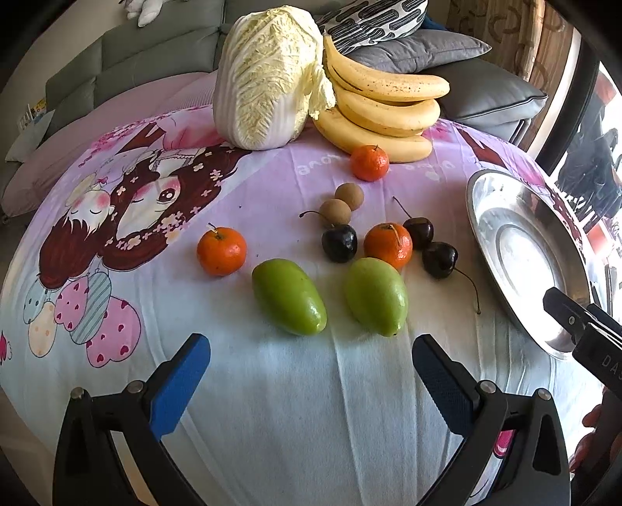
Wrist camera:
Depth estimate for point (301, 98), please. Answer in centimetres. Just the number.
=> 19.2
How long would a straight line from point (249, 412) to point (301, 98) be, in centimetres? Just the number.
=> 26.5
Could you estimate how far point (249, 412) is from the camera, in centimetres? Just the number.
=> 12.3
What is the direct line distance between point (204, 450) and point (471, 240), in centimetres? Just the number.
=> 28.1
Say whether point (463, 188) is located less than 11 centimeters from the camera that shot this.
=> nope
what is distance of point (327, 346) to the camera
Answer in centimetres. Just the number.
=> 14.6
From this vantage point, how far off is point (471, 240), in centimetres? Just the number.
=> 19.6
